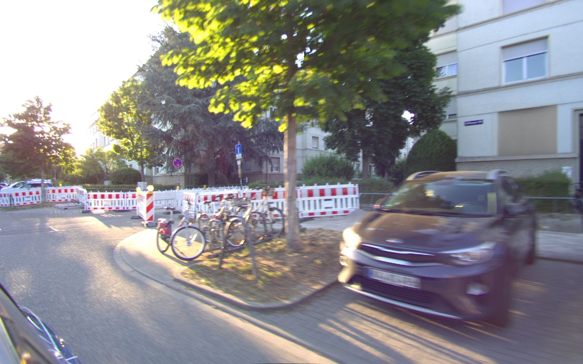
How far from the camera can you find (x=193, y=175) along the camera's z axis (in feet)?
104

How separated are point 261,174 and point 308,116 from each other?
88.9ft

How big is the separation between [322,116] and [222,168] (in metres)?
23.3

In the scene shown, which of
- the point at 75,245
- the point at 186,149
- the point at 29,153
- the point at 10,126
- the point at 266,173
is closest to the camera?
the point at 75,245

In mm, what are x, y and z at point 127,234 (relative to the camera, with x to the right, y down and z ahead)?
(-5014, 1616, 9498)

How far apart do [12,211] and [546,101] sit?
94.2 feet

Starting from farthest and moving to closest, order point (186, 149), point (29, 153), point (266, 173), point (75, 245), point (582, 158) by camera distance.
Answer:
1. point (266, 173)
2. point (186, 149)
3. point (29, 153)
4. point (582, 158)
5. point (75, 245)

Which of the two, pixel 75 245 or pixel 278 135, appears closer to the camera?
pixel 75 245

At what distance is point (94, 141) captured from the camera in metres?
60.8

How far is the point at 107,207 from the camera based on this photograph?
17.8 m

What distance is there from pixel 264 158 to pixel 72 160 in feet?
46.8

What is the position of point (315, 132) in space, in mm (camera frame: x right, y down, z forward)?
(3817, -6169, 39908)

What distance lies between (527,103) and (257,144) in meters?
21.1

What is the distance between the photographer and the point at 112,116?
24222mm

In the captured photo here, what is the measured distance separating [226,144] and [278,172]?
39.1 ft

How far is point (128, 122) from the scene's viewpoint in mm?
24967

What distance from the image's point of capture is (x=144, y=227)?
10795mm

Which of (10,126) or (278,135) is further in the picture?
(278,135)

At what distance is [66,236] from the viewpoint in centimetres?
914

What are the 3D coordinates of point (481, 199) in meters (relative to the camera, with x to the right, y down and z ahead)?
(2.49, 0.23, 3.88)

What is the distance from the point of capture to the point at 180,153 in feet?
82.5

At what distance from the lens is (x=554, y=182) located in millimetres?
12261

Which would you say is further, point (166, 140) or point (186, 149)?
point (186, 149)
